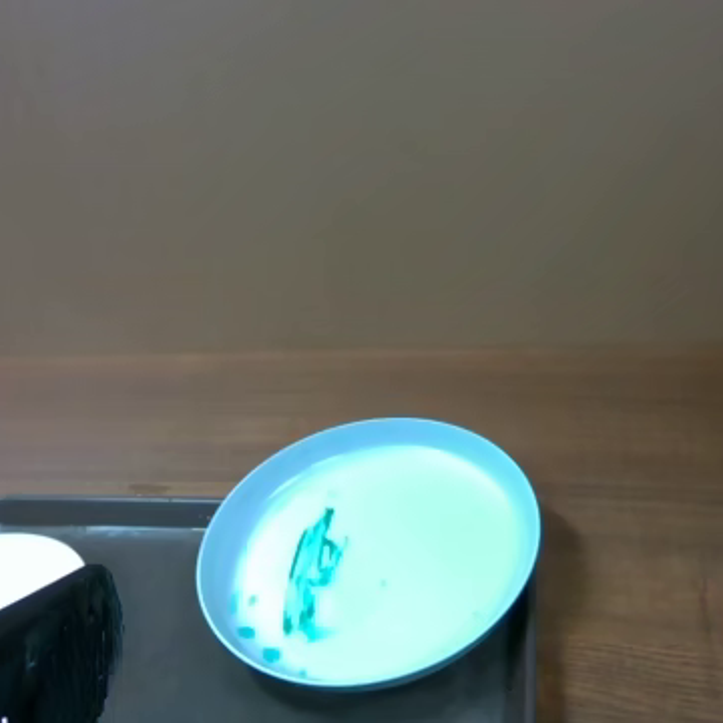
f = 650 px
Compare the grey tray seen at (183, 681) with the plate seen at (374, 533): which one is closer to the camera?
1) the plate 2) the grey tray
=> 2
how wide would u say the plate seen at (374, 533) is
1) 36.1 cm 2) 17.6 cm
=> 2
